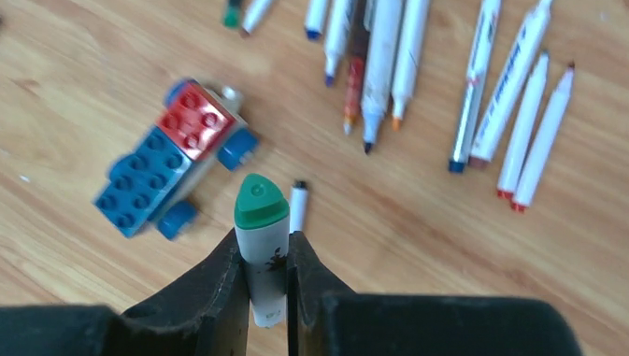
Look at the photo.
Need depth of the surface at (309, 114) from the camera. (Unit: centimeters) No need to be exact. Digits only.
26

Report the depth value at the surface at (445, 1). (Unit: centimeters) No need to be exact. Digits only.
24

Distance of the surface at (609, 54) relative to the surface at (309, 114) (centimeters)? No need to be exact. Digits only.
17

